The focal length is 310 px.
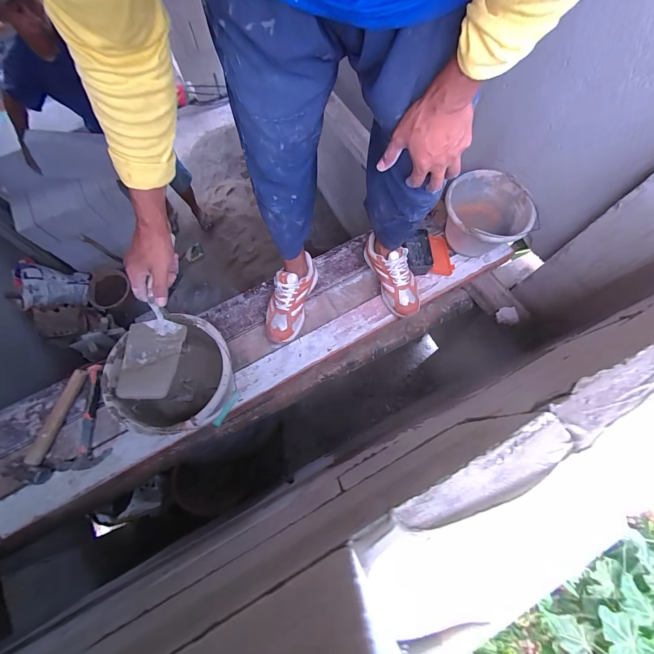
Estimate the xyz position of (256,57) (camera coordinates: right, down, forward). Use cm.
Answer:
(-9.3, -35.9, 41.6)

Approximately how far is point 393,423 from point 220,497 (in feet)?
3.52

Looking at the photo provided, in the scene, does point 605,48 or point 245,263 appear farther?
point 245,263

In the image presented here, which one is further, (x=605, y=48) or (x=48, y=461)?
(x=48, y=461)

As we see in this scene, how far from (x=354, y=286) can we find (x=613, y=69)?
2.397 ft

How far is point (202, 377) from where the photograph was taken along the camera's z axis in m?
0.86

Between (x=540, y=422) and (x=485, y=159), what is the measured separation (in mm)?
934

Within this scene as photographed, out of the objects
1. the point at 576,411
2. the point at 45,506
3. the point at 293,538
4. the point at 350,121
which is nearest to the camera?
the point at 576,411

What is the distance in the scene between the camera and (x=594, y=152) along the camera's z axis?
27.34 inches

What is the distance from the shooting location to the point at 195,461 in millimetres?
1741

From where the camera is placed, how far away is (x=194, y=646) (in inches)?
8.15

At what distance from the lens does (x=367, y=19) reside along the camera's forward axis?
0.36 m

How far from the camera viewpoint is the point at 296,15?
14.89 inches

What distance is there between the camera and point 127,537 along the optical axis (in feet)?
4.91

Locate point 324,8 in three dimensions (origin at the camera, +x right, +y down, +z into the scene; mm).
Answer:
(-2, -365, 358)

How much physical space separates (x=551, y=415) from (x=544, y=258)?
0.87m

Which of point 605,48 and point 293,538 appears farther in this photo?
point 605,48

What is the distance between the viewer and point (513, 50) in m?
0.32

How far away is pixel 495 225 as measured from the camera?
96.2 cm

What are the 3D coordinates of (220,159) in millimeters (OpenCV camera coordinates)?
(-851, -1351, 2518)

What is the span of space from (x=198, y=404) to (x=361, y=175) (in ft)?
5.73

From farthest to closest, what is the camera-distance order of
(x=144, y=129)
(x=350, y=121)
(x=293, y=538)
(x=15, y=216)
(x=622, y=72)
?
(x=15, y=216)
(x=350, y=121)
(x=622, y=72)
(x=144, y=129)
(x=293, y=538)

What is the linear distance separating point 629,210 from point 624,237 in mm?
59
